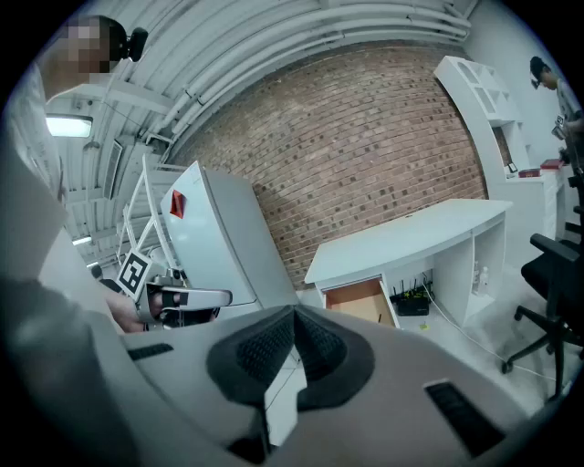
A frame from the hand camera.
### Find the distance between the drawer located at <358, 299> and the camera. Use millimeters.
I'd estimate 651 millimeters.

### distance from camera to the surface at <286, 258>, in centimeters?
Maybe 126.5 centimeters.

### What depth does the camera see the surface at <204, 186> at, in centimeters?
Estimated at 62.8 centimeters.

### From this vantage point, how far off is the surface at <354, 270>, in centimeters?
Its depth is about 52.1 centimeters.

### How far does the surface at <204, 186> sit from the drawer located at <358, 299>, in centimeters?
Around 100.7 centimeters, point to point.

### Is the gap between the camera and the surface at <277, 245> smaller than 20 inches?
Nope

